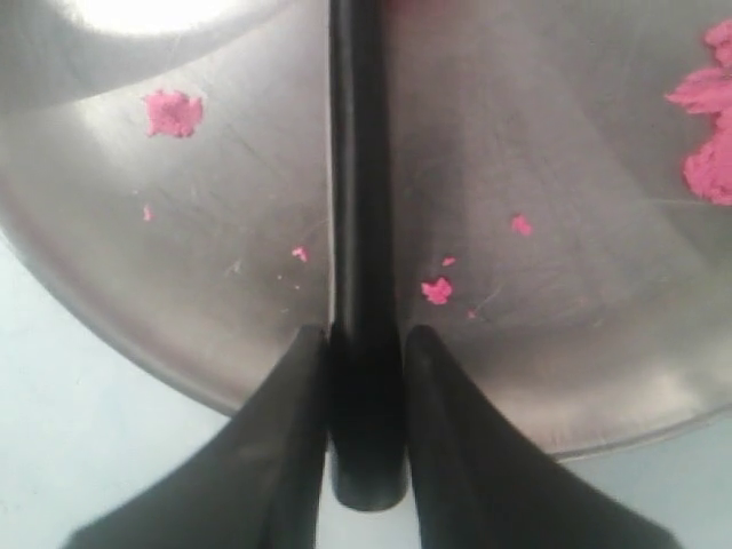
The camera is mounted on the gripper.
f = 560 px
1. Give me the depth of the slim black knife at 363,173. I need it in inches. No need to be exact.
Roughly 5 in.
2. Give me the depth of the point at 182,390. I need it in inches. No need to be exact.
Roughly 5 in.
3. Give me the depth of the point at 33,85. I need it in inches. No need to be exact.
Roughly 5 in.
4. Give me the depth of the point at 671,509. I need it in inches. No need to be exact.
Roughly 5 in.
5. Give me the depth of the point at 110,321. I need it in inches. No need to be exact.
Roughly 5 in.
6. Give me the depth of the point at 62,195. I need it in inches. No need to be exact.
Roughly 5 in.
